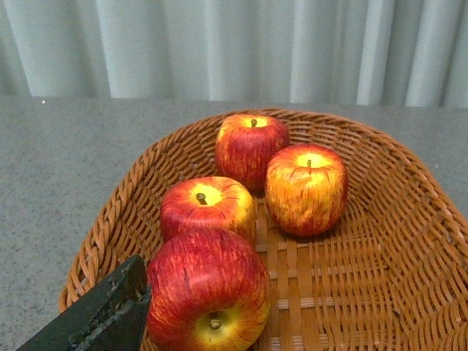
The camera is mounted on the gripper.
Find the basket and give the pixel. Not visible? Then just say absent.
=> column 419, row 230
